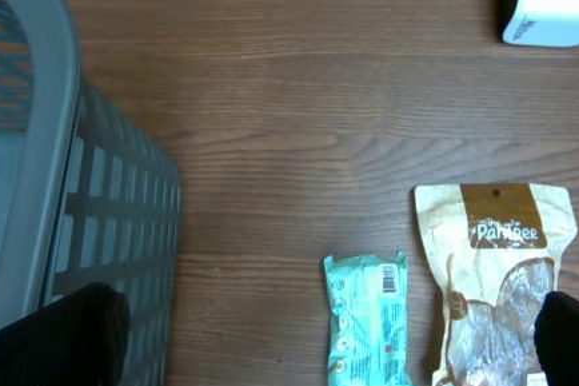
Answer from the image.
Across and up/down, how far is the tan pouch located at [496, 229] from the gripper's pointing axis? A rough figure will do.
Move 15 centimeters right and 16 centimeters down.

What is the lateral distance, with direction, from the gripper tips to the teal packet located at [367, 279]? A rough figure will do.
I'd say 4 centimeters right.

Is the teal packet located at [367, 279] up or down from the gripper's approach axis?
Move down.

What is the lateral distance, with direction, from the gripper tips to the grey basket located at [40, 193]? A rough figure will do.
I'd say 9 centimeters left.

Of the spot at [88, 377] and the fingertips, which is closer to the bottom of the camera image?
The spot at [88, 377] is closer to the bottom edge than the fingertips.

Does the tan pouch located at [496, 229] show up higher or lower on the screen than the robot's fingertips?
In the image, the tan pouch located at [496, 229] appears higher than the robot's fingertips.

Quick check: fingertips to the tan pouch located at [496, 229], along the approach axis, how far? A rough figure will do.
Approximately 25 centimeters.

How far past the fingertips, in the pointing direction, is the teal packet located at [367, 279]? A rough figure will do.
Something like 24 centimeters.

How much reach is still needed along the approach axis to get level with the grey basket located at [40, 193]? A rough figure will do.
Looks like 4 centimeters.

